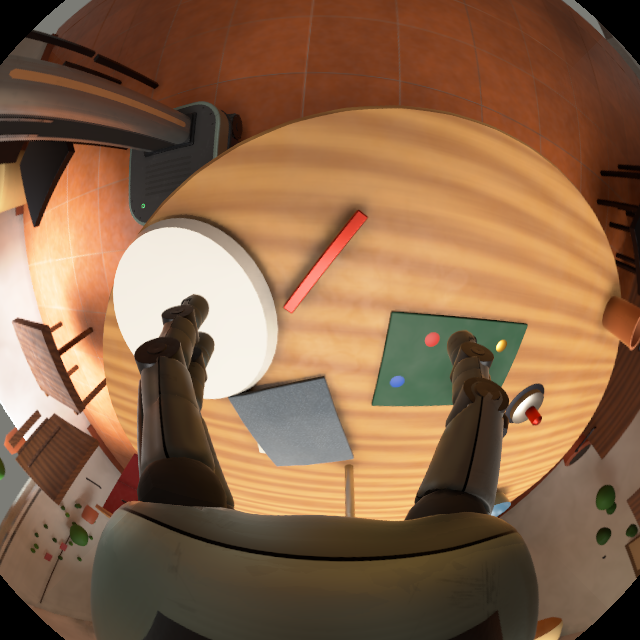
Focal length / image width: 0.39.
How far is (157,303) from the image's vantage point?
0.953 ft

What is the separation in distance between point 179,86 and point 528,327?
5.124 ft

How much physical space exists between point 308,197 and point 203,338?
198mm

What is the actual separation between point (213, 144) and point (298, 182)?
0.653 m

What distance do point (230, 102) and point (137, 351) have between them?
120.3cm

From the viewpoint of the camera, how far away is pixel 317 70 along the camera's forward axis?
0.654m

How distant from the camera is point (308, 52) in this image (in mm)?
607

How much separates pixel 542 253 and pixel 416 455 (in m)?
0.437

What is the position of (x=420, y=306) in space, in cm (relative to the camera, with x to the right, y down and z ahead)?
(12.8, -1.7, 29.6)

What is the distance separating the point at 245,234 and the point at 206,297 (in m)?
0.091

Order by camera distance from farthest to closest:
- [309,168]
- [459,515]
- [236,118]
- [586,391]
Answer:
1. [236,118]
2. [586,391]
3. [309,168]
4. [459,515]

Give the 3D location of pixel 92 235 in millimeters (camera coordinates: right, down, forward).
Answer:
(-1381, -513, 979)

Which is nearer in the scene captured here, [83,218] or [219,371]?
[219,371]

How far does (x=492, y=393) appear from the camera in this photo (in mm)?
70

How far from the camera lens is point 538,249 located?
0.808ft

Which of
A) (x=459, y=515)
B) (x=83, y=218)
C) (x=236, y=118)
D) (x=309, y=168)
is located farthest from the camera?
(x=83, y=218)

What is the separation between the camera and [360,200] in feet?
0.813

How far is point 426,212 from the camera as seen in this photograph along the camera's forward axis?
9.73 inches

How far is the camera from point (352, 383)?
35.1cm

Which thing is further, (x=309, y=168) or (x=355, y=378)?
(x=355, y=378)

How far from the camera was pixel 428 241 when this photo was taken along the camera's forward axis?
261 mm

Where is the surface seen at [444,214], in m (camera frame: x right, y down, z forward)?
(0.146, -0.124, 0.246)
